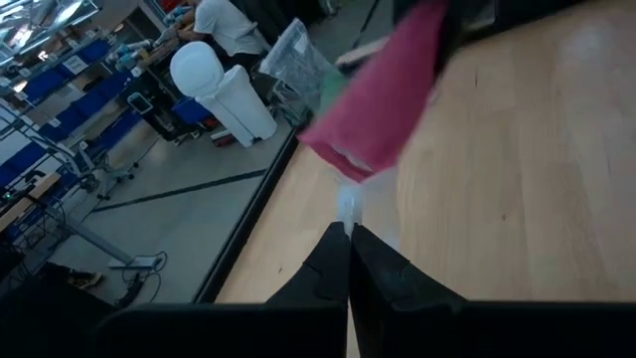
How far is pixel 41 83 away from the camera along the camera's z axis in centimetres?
392.6

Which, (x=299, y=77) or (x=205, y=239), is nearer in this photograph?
(x=299, y=77)

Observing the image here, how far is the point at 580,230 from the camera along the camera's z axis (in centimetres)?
24.0

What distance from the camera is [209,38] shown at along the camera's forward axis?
2562mm

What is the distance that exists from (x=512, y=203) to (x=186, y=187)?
3002mm

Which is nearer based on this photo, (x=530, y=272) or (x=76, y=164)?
(x=530, y=272)

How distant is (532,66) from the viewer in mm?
397

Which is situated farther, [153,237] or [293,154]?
[153,237]

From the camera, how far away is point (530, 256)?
0.247m

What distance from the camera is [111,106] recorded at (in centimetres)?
429.3

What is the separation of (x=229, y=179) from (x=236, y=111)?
1.756 ft

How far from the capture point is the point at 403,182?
1.233 ft

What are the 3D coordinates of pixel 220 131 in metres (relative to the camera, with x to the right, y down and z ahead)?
(-0.973, -0.487, 3.125)

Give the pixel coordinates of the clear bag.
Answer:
(346, 206)

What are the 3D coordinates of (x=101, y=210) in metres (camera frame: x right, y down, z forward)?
(-2.664, 0.347, 3.891)

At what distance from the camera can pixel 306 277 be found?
6.7 centimetres

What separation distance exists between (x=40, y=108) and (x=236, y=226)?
4.881m

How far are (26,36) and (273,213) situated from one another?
552.8 centimetres
